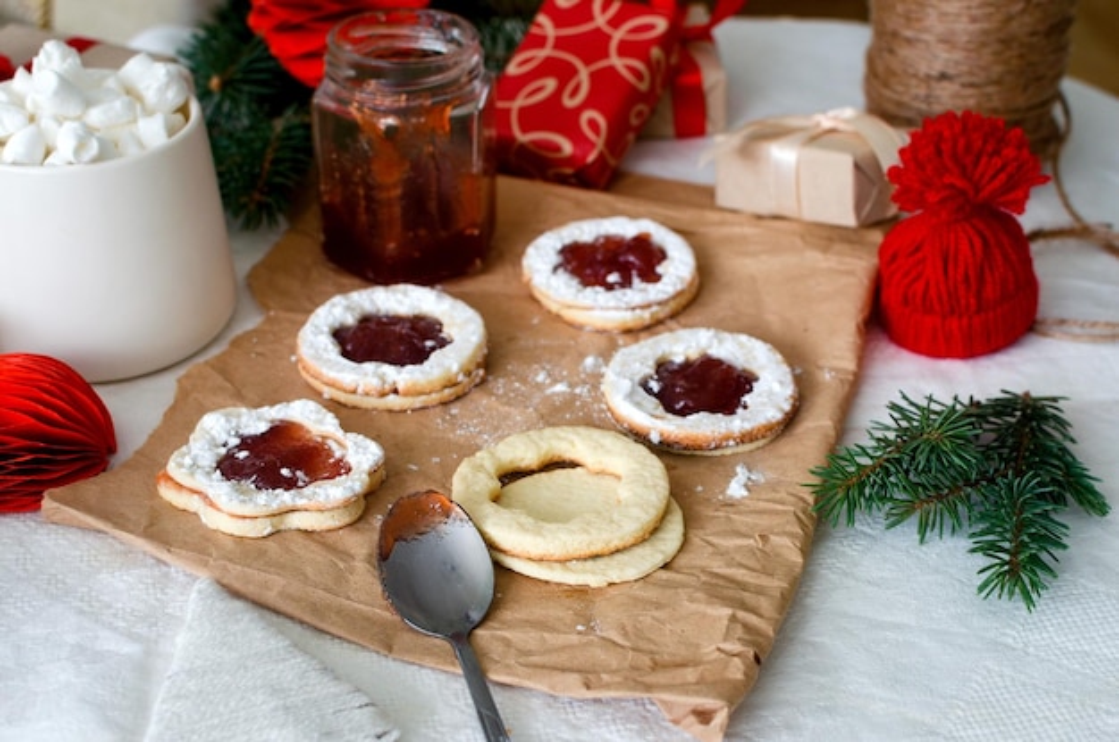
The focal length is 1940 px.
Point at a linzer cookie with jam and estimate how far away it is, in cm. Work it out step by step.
Position in the image: (272, 471)
Edges: (156, 476), (383, 467)
Span in the image = √((383 - 156)² + (476 - 467)²) = 227 px
Physical span ≈ 7.1 cm
Distance from the camera = focal length × physical span / span in the image = 1940 × 7.1 / 227 = 60.7 cm
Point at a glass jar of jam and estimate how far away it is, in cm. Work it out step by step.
Position in the image: (406, 145)
Edges: (399, 9), (410, 281)
Span in the image = √((410 - 399)² + (281 - 9)²) = 272 px
Physical span ≈ 9.9 cm
Distance from the camera = focal length × physical span / span in the image = 1940 × 9.9 / 272 = 70.6 cm
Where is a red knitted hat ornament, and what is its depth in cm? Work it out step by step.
Position in the image: (960, 238)
Edges: (948, 356), (973, 113)
Span in the image = √((973 - 948)² + (356 - 113)²) = 244 px
Physical span ≈ 8.5 cm
Distance from the camera = focal length × physical span / span in the image = 1940 × 8.5 / 244 = 67.6 cm
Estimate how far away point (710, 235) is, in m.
0.76
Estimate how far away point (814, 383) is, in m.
0.67
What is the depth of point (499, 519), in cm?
58.7
